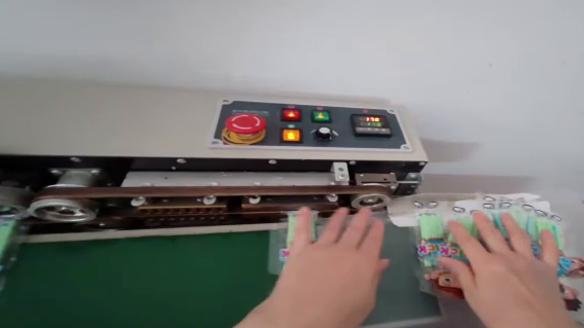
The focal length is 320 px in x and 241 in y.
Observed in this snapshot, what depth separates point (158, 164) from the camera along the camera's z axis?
0.381 metres

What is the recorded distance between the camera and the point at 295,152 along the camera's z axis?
365 millimetres

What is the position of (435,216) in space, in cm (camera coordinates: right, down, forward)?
(18.0, 8.9, 37.6)

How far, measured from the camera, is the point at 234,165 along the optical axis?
1.229 ft

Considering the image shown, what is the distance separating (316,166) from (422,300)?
22.6cm

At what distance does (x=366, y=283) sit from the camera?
24.7 centimetres

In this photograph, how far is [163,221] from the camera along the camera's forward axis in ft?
1.359

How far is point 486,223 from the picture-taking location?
0.317 m

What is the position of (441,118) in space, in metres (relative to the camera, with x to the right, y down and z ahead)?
(0.410, -0.169, 0.817)

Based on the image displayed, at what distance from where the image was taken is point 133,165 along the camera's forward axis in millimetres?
390

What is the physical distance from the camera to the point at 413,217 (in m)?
0.380

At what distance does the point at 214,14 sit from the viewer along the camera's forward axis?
0.516 m

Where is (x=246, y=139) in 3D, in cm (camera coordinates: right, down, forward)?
(-4.6, -3.7, 37.9)
